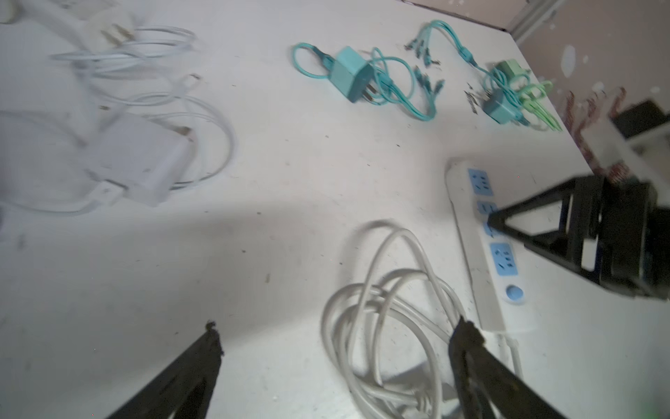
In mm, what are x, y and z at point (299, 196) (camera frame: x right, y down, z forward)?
(-34, -8, 233)

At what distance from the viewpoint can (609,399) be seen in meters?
0.286

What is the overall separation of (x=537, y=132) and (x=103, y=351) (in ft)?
2.196

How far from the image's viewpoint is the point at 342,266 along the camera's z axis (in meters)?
0.223

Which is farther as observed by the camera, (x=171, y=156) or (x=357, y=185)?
(x=357, y=185)

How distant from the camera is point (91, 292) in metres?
0.156

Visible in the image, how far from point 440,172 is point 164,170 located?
0.307 meters

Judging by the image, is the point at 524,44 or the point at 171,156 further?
the point at 524,44

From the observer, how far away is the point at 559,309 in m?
0.311

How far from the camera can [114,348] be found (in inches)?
5.92

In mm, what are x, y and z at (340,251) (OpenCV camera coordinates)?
(6, 42, 228)

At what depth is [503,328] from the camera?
0.239m

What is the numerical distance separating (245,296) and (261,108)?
7.04 inches

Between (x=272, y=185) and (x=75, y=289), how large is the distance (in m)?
0.149

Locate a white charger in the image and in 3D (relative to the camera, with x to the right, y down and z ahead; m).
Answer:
(138,160), at (-0.135, -0.029, 0.163)

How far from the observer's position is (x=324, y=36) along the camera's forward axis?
0.335 metres

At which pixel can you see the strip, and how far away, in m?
[471, 268], 0.274 m

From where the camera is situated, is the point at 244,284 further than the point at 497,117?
No

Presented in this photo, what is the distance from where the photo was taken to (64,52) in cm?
20.2

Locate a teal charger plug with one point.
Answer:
(350, 76)
